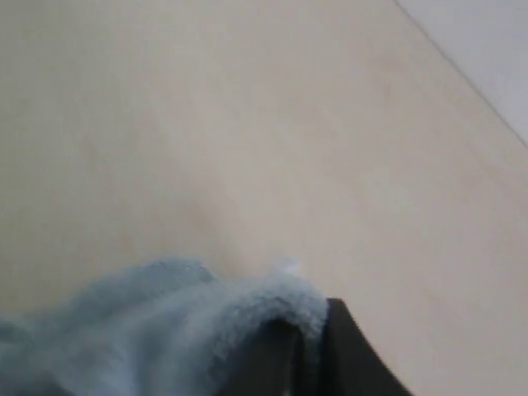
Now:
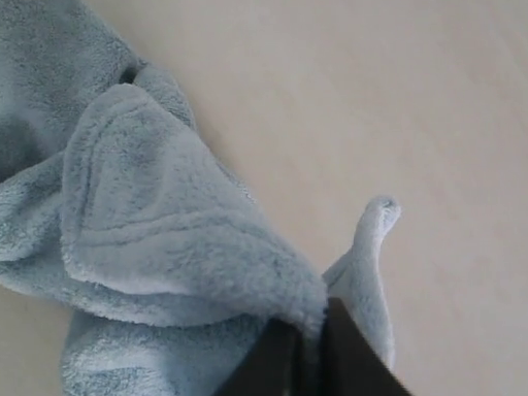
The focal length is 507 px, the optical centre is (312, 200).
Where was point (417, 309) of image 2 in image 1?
out of view
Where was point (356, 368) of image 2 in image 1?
on the gripper
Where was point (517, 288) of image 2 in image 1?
out of view
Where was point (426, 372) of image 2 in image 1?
out of view
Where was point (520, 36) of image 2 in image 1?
out of view
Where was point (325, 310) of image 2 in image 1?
on the gripper
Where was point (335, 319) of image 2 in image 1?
on the gripper
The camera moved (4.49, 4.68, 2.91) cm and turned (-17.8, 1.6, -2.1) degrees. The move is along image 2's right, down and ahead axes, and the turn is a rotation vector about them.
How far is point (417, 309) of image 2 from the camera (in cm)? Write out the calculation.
In image 1: out of view, so can't triangulate
Depth by eye ≈ 38.3 cm
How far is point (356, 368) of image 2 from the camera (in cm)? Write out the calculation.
In image 1: it moves with the camera, so can't triangulate
Depth by eye ≈ 8.6 cm
